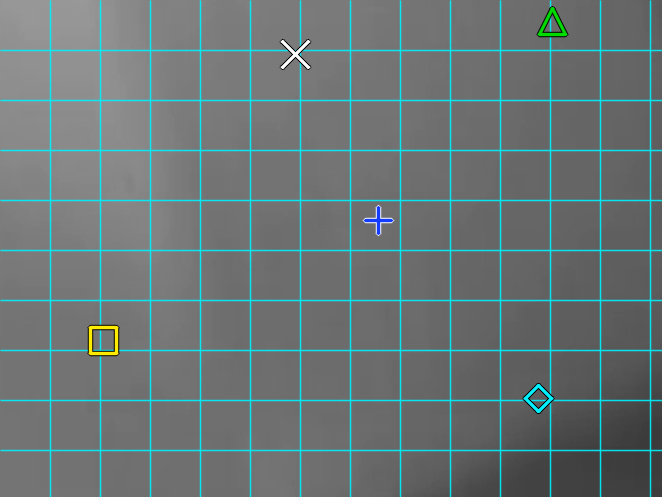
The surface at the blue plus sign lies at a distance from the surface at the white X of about 0.016 meters.
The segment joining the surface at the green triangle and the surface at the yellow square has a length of 0.045 meters.
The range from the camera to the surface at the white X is 0.113 meters.
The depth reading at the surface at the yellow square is 0.111 meters.
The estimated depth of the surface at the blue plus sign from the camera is 0.119 meters.
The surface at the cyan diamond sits 0.125 meters from the camera.
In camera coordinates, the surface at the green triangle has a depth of 0.121 meters.
